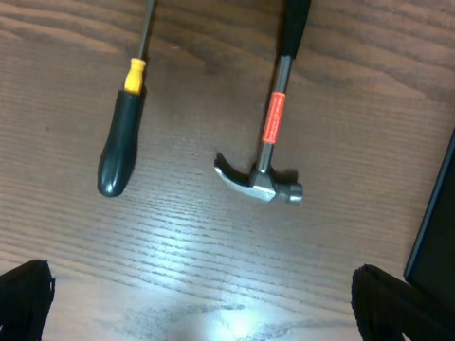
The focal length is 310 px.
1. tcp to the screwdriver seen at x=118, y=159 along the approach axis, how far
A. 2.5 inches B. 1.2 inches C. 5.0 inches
C.
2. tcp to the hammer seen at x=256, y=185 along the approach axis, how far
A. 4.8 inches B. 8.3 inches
A.
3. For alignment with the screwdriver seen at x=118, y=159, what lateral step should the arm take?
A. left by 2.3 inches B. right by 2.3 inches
A.
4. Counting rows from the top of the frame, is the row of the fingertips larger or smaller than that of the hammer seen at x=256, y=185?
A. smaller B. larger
B.
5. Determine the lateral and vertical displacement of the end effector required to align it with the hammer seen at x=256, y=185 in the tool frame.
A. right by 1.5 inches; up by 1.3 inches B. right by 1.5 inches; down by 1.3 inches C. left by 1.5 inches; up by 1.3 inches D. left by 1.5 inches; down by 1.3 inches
B.
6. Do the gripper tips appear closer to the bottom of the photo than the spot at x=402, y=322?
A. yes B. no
B.
